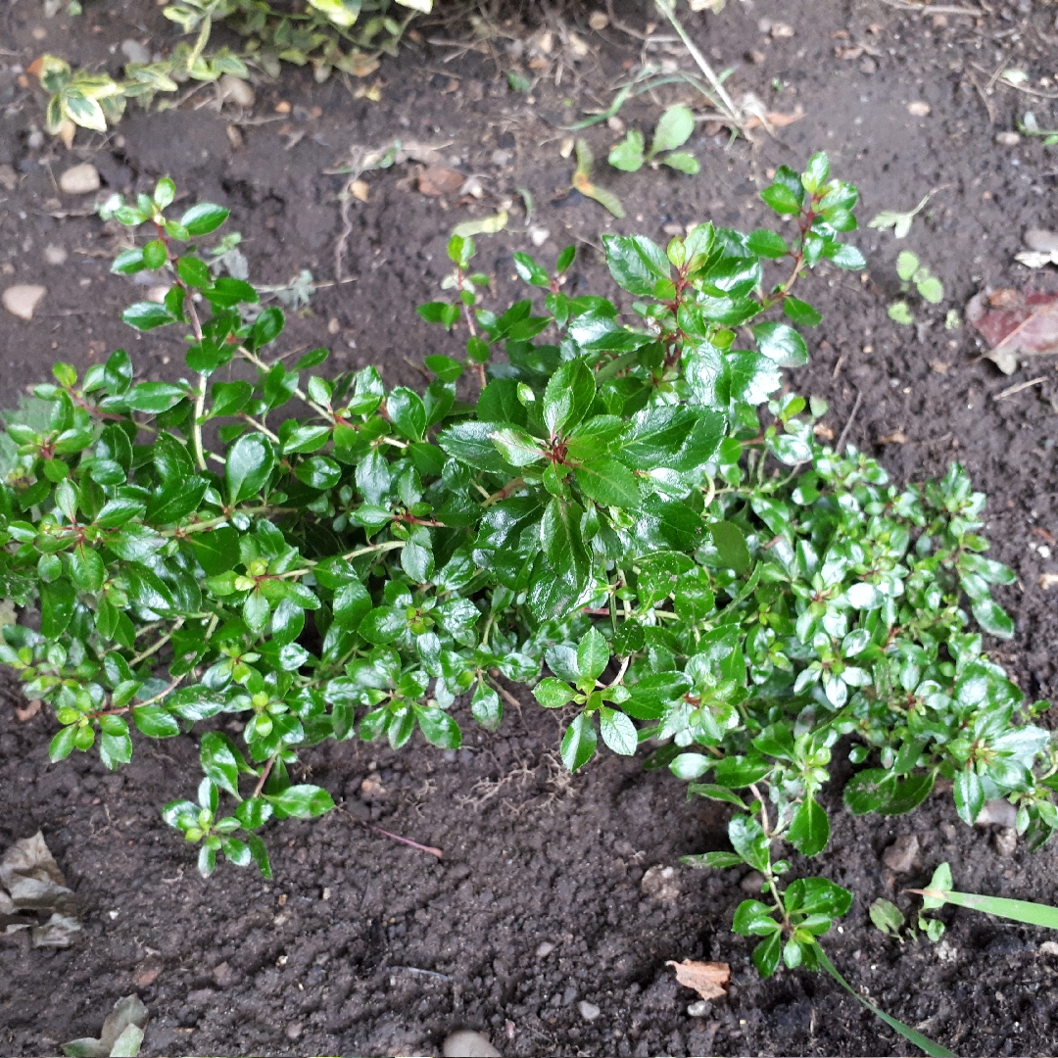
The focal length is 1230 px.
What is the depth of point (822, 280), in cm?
72.6
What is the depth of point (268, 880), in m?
0.562
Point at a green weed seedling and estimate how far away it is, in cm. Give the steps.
Pixel: (659, 145)
Edge pixels: (609, 163), (693, 131)
Size in pixels = √((693 - 609)² + (163 - 131)²) = 90 px
Actual size ≈ 5.6 cm
Distance = focal length · actual size / size in pixels = 1230 · 5.6 / 90 = 76.5 cm
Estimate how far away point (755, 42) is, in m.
0.819
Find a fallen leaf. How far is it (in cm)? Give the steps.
Pixel: (702, 977)
Edge pixels: (665, 965), (726, 983)
Size in pixels = √((726 - 665)² + (983 - 965)²) = 64 px
Actual size ≈ 2.8 cm
Distance = focal length · actual size / size in pixels = 1230 · 2.8 / 64 = 53.8 cm
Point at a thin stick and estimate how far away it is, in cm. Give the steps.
Pixel: (398, 837)
Edge pixels: (345, 812), (444, 857)
Size in pixels = √((444 - 345)² + (857 - 812)²) = 109 px
Actual size ≈ 5.0 cm
Distance = focal length · actual size / size in pixels = 1230 · 5.0 / 109 = 56.4 cm
